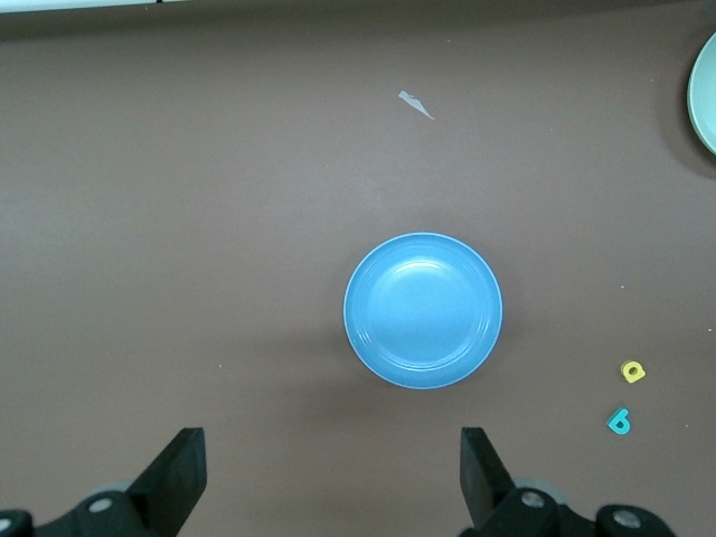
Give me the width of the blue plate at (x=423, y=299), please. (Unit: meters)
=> 0.197
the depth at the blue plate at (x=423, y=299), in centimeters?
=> 55.9
